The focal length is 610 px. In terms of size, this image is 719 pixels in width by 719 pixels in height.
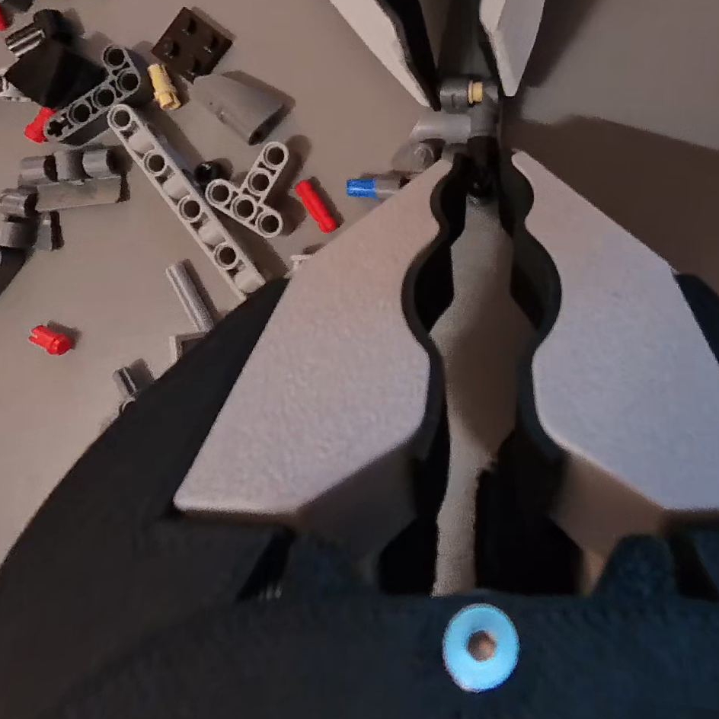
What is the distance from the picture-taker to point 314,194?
16.3 cm

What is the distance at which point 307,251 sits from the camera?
17.1 cm

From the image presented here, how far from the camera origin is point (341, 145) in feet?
0.534

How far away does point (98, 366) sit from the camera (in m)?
0.194

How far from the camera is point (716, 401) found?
0.231ft

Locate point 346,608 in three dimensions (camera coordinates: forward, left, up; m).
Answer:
(0.059, 0.000, -0.020)

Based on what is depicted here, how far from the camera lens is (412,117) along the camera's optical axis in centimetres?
15.6

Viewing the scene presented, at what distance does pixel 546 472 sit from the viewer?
0.237 ft

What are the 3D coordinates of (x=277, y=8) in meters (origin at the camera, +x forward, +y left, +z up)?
(0.161, 0.023, 0.098)

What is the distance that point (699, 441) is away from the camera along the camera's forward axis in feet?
0.220

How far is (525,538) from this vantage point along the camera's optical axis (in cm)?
16.5
